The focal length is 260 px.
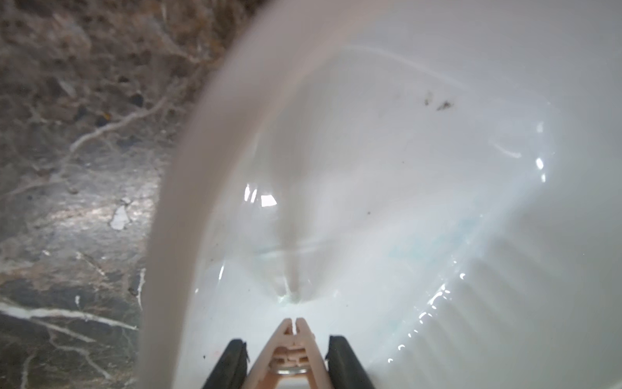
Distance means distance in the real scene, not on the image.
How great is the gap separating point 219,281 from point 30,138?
0.280 feet

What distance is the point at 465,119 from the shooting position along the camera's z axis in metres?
0.102

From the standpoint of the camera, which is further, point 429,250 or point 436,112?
point 429,250

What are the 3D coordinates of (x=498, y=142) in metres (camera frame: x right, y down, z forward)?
(0.072, -0.019, 0.109)

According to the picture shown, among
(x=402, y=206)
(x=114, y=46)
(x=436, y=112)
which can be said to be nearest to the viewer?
(x=114, y=46)

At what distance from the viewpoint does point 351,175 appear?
0.360ft

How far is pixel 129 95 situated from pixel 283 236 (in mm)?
76

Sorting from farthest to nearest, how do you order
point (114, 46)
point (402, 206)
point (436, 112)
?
point (402, 206), point (436, 112), point (114, 46)

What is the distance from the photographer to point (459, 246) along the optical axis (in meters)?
0.141

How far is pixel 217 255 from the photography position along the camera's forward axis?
0.378ft

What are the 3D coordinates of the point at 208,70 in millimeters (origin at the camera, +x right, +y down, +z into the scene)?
(-31, -35, 77)

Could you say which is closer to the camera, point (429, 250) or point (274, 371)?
point (274, 371)

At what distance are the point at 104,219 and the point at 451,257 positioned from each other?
0.533ft

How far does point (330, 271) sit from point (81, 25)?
0.415 feet

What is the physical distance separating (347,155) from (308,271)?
0.196ft

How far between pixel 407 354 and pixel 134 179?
0.602ft

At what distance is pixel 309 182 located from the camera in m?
0.108

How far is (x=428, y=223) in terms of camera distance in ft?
0.420

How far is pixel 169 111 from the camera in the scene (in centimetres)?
8.0

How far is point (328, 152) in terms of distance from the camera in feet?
0.338

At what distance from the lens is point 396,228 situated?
0.127m

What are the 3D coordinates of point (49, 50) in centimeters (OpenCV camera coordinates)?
(-7.1, -3.6, 6.5)
